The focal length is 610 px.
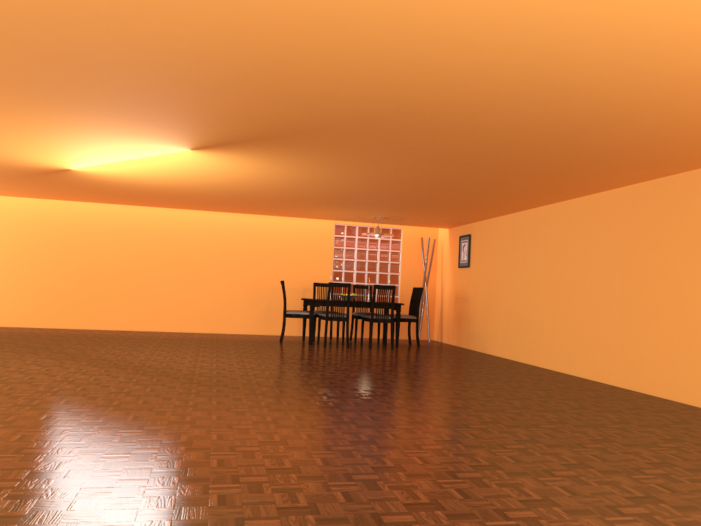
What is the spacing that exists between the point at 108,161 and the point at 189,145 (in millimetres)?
1161

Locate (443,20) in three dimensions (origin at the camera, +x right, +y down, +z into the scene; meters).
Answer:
(0.34, -0.89, 2.24)

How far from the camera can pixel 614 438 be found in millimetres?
3168

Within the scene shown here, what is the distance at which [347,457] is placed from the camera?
2559 mm

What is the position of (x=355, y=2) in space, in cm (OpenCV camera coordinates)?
(2, -91, 213)

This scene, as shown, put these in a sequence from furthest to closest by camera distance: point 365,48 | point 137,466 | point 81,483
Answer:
point 365,48 → point 137,466 → point 81,483

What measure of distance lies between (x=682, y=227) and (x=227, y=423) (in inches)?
142

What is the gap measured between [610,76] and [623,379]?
126 inches

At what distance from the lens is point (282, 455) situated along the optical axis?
8.35 ft

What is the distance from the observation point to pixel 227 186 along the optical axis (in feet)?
20.5

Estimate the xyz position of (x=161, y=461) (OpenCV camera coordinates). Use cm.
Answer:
(-74, 78, 238)

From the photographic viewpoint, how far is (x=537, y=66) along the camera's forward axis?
8.67 feet

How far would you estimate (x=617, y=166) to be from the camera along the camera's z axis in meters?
4.49

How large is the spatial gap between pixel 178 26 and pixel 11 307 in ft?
23.4

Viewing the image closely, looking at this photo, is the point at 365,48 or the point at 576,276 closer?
the point at 365,48

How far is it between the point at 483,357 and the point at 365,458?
16.0ft

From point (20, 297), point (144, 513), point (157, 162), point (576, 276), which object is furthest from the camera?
point (20, 297)

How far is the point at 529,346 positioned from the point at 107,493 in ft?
17.7

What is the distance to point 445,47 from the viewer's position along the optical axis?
8.15 feet

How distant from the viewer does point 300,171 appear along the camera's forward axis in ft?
17.2

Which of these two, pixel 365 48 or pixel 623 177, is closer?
pixel 365 48

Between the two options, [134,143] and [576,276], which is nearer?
[134,143]

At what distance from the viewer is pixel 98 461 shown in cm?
234
